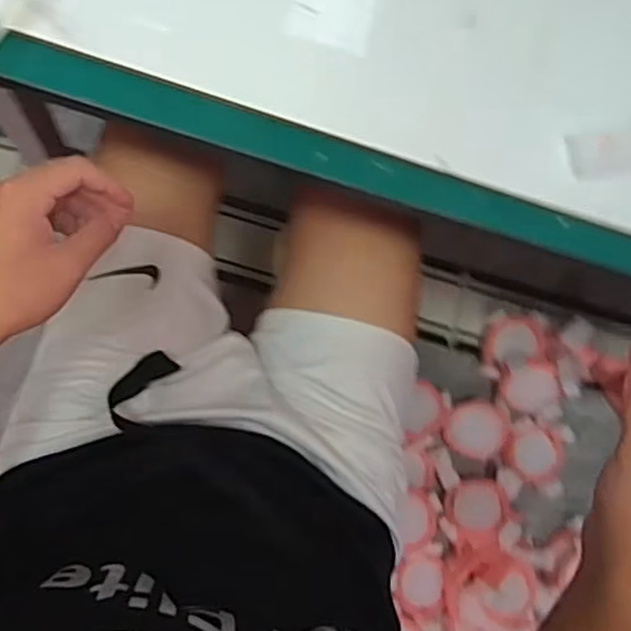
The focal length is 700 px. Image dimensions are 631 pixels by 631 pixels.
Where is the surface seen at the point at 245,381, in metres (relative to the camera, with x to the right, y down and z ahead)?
(-0.060, 0.053, 0.560)

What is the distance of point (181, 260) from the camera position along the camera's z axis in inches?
22.31

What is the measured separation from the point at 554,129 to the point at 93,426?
393 millimetres

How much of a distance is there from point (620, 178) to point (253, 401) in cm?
30.2

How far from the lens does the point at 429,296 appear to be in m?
1.285

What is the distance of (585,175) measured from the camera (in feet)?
1.583

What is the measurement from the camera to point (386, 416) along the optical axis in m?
0.589

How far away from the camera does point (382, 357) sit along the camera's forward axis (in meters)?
0.593

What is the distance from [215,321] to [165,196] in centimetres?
12.2

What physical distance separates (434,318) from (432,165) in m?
0.839

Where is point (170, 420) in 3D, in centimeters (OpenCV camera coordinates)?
(-11.2, 7.9, 52.1)

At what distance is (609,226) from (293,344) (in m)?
0.259

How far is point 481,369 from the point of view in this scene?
4.171ft

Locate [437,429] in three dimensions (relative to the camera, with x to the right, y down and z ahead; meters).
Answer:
(0.198, 0.190, 1.213)

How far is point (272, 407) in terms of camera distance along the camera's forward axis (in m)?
0.548

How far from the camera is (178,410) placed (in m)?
0.530

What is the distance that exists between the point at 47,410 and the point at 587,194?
42.6cm

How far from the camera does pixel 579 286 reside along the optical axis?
134.1 centimetres
